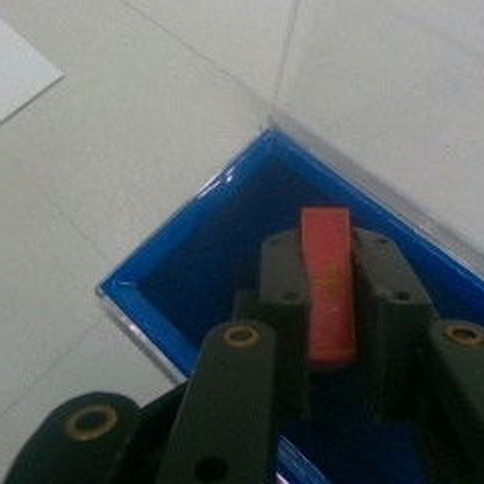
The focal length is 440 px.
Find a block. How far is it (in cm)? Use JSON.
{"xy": [327, 283], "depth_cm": 9.5}
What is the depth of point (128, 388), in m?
0.147
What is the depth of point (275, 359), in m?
0.068
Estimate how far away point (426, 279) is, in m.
0.138
